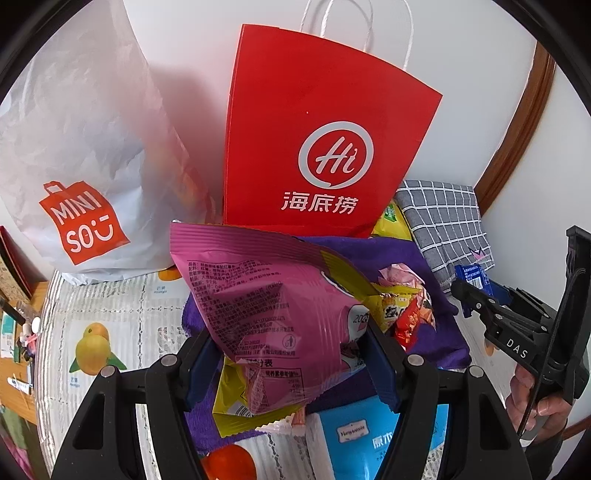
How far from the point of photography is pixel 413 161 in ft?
1.258

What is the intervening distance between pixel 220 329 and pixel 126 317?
0.207 meters

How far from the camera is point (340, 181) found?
0.245 metres

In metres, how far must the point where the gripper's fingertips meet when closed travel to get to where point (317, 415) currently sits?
0.096

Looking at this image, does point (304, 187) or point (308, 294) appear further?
point (304, 187)

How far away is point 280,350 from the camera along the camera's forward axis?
0.083 metres

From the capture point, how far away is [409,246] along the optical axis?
13.61 inches

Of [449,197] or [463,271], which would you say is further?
[449,197]

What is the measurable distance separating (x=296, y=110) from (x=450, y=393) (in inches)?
8.56

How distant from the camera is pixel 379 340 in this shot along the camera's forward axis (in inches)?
3.33

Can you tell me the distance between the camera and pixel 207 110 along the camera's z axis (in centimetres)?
23.6

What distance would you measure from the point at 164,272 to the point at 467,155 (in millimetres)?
669

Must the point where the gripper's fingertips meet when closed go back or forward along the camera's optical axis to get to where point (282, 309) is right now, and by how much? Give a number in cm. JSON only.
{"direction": "back", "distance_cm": 4.5}

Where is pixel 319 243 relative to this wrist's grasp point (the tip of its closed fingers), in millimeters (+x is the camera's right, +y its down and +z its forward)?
(39, -53, 177)

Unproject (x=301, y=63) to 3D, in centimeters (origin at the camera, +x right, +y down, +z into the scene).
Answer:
(0.9, -15.6, 13.4)

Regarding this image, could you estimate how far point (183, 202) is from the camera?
0.701ft

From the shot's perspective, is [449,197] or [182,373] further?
[449,197]

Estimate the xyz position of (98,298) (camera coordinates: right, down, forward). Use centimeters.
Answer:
(-24.4, 5.2, 20.8)

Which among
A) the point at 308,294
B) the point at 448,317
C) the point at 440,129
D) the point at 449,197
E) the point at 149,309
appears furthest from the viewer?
the point at 449,197

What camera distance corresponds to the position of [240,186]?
0.738 feet

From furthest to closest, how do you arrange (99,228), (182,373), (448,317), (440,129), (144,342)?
1. (440,129)
2. (448,317)
3. (144,342)
4. (99,228)
5. (182,373)

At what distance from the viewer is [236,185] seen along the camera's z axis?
22.3cm

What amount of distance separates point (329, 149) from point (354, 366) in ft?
0.641

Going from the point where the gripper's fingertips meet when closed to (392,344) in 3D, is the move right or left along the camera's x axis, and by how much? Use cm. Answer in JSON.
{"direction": "right", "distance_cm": 4.2}

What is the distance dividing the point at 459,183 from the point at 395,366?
0.618m

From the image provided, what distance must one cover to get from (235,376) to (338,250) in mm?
248

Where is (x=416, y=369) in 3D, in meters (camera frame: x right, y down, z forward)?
(0.045, 0.040, 0.065)
